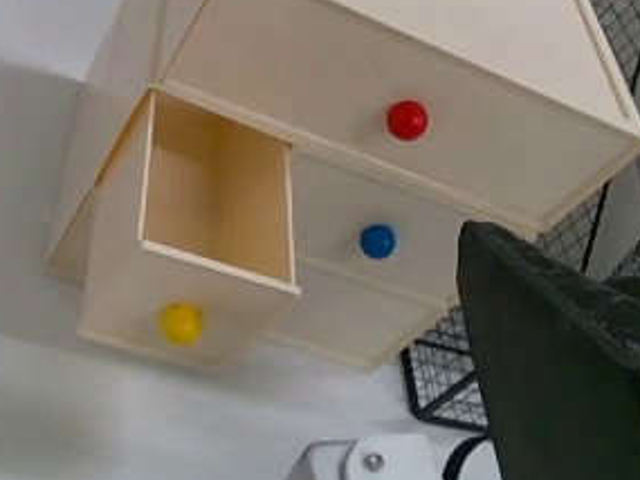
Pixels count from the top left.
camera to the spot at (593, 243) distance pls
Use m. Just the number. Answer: 0.605
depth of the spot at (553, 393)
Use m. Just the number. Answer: 0.108
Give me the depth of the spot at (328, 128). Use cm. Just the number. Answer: 41.9
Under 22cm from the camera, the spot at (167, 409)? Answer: no
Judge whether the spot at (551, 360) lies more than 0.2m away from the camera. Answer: no
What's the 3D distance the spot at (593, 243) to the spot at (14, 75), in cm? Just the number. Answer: 40.4
